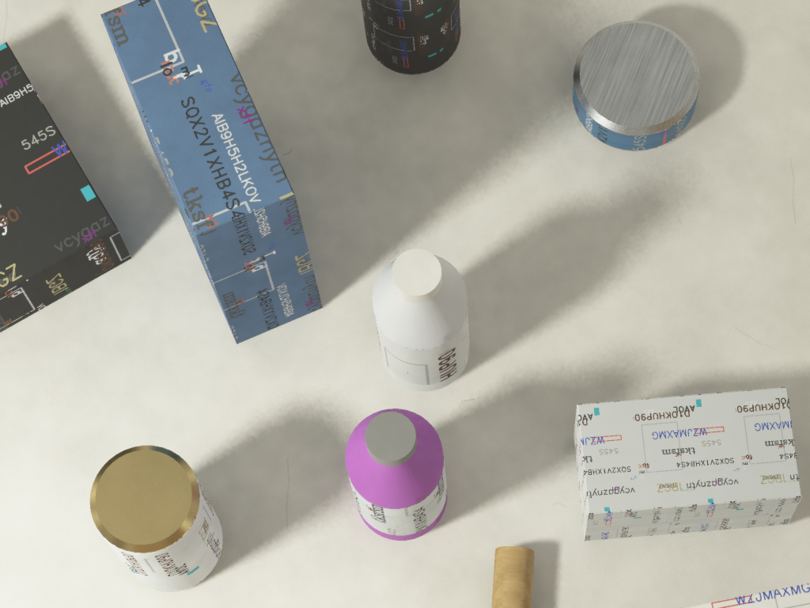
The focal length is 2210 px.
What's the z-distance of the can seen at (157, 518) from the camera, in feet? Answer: 4.3 feet
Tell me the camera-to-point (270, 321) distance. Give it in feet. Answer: 4.8 feet
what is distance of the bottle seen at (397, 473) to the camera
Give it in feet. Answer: 4.3 feet
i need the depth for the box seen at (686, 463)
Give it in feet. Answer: 4.4 feet
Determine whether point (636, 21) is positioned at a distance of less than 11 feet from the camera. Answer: yes
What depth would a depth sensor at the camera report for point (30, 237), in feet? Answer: 4.7 feet
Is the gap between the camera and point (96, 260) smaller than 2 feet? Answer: no
